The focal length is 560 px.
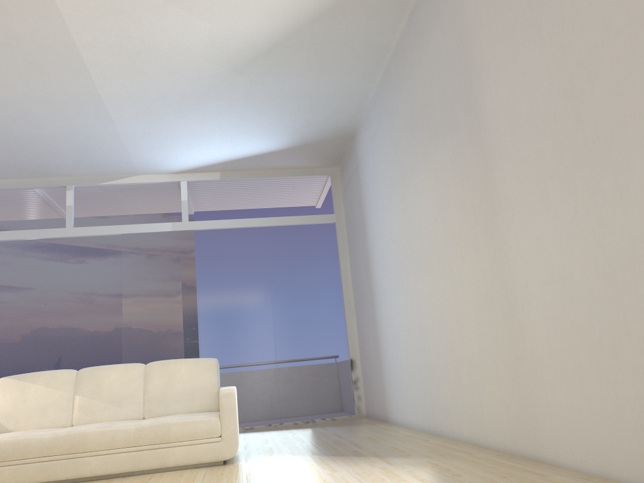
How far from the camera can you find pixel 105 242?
13.7m

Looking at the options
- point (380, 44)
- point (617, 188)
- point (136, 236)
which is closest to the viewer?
point (617, 188)

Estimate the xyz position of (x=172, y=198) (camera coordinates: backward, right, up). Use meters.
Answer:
(-8.73, -2.35, 0.67)

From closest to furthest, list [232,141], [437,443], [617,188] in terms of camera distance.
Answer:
[617,188]
[437,443]
[232,141]

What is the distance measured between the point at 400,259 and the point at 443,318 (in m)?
1.16

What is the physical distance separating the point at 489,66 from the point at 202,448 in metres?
3.37

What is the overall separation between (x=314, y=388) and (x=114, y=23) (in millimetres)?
5045

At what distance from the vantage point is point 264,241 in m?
7.94

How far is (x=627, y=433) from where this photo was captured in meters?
2.41

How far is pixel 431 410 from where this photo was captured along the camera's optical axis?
16.1ft

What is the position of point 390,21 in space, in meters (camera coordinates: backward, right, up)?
(-4.97, 0.61, 1.96)

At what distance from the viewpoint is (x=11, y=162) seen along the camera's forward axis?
707cm

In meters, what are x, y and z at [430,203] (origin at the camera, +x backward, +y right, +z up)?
(-4.62, 0.90, 0.32)

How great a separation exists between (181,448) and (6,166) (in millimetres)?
4917

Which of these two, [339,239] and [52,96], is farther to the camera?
[339,239]

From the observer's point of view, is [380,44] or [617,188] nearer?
[617,188]

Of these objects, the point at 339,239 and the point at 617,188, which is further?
the point at 339,239

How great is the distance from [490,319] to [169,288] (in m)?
5.07

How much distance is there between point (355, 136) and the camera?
715 cm

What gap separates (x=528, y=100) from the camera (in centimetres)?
304

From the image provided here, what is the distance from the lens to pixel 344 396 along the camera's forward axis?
7.57m

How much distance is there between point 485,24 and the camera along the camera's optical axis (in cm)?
349

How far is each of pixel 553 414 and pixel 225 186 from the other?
632cm
